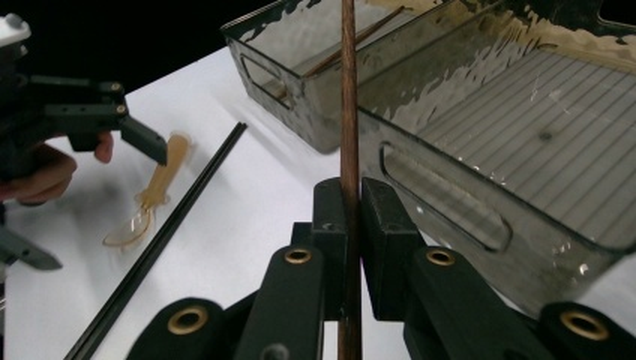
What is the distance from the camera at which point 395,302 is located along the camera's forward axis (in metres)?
0.07

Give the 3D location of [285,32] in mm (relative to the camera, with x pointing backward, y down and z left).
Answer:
(-361, -166, 35)

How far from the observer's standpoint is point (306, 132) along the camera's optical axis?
0.28m

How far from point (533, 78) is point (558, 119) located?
0.06 metres

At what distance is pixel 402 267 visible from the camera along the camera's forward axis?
0.238ft

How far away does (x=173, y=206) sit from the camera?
27.6cm

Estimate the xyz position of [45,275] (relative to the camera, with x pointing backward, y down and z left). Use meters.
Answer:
(-0.251, 0.073, 0.211)

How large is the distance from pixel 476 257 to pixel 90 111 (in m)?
0.27

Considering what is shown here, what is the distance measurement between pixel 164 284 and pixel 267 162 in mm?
125

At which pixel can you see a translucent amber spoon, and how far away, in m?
(152, 189), 0.279 m

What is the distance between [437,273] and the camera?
63 millimetres

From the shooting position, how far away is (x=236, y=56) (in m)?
0.32

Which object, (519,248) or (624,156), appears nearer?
(519,248)

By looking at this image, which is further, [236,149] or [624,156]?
[236,149]

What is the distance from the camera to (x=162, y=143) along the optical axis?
0.24 metres

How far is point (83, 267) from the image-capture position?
24.8 centimetres

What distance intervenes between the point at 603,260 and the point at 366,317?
4.45 inches

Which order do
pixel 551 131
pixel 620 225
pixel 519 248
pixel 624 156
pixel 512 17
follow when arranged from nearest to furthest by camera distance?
pixel 519 248 < pixel 620 225 < pixel 624 156 < pixel 551 131 < pixel 512 17

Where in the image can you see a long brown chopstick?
(348, 98)
